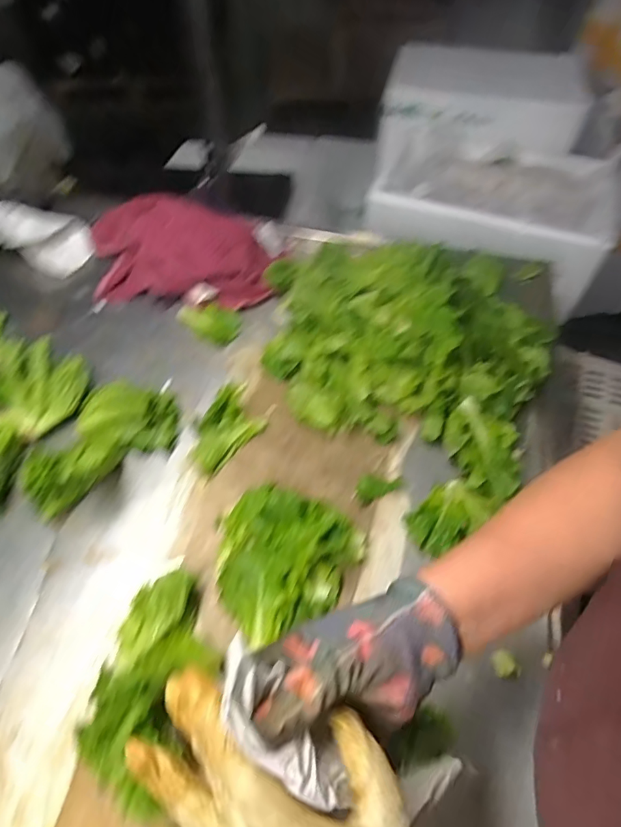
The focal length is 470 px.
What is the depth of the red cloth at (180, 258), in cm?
69.2
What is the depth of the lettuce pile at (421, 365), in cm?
60.0
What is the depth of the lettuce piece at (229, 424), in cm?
54.8
